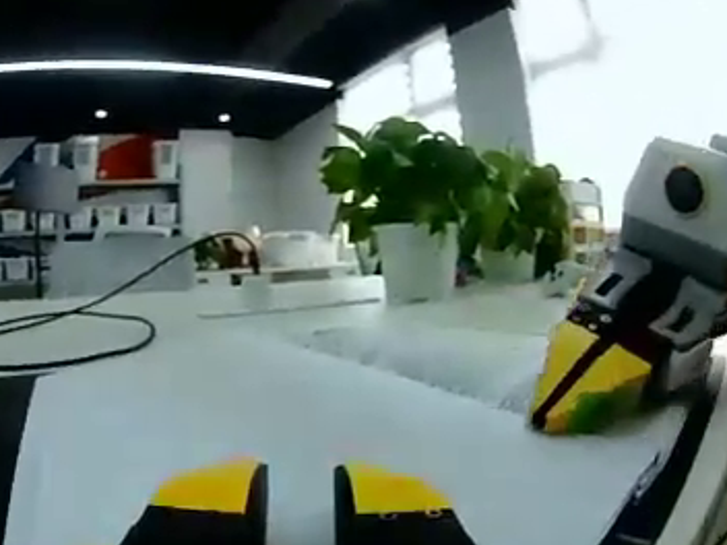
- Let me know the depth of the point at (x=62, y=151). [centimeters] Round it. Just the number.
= 417
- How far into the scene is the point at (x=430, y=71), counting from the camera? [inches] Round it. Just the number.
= 132
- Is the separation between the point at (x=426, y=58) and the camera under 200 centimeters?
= No
